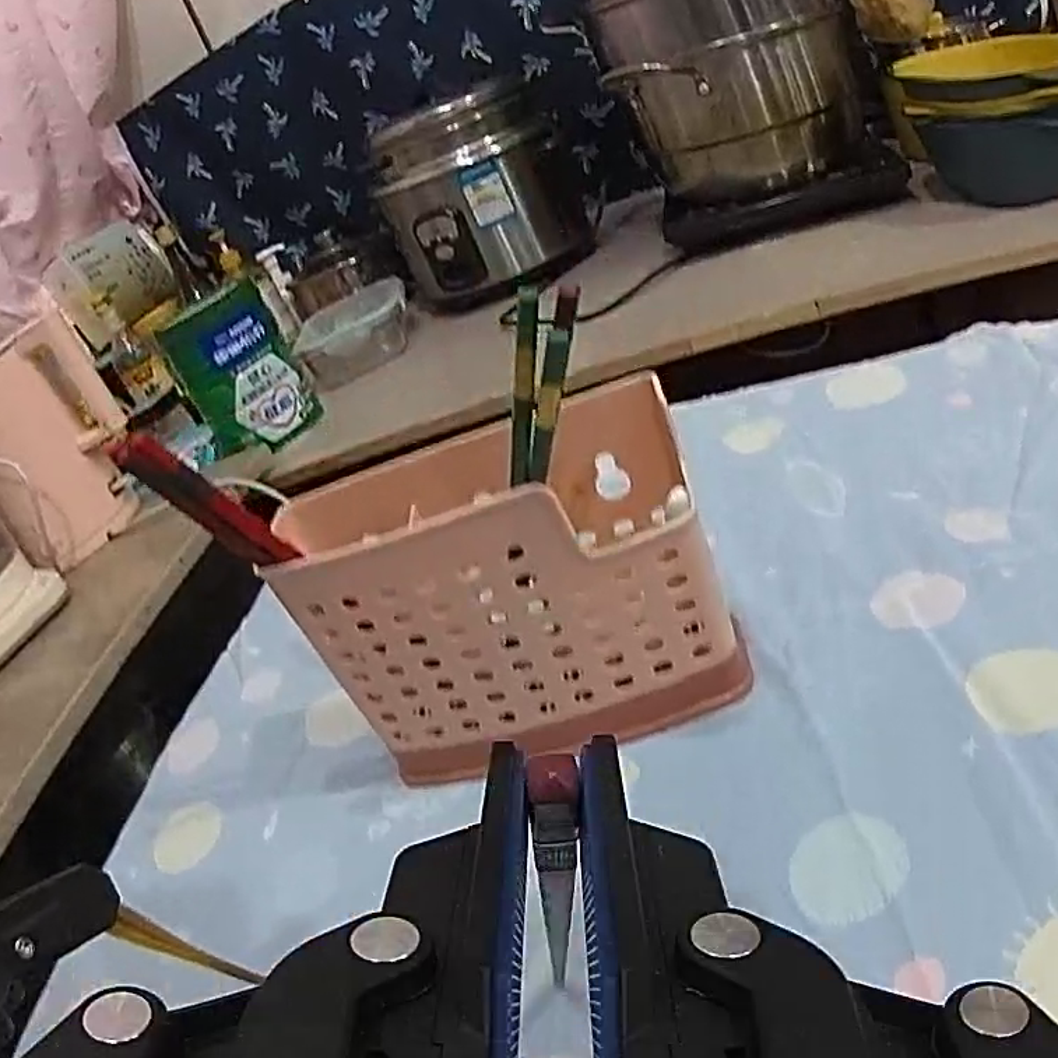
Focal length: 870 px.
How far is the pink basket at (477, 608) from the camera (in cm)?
39.1
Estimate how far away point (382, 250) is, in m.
1.23
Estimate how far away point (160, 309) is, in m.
1.24
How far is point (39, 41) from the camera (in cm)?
98.1
